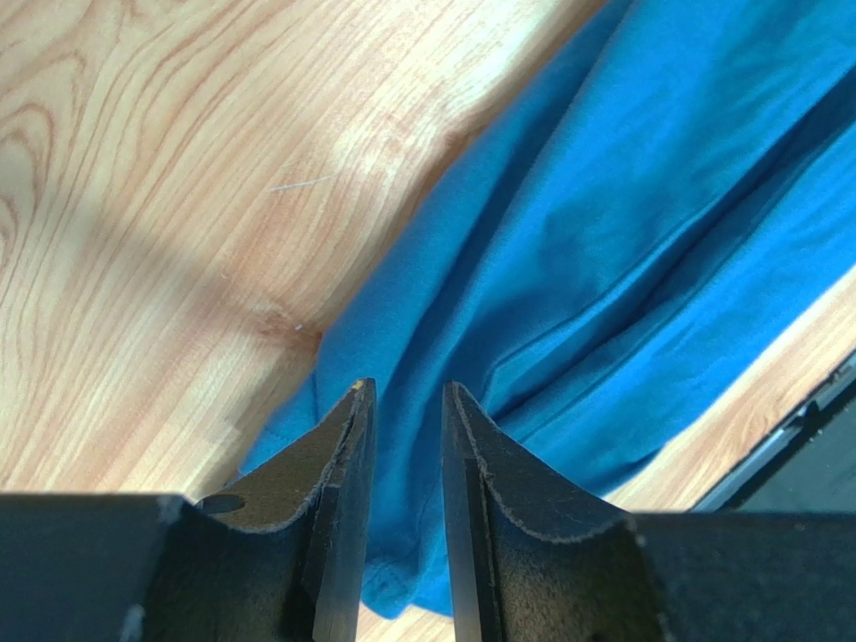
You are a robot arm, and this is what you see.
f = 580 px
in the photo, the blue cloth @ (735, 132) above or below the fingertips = above
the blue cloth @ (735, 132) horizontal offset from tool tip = 11.7 cm to the right
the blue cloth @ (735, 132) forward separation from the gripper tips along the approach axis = 10.7 cm
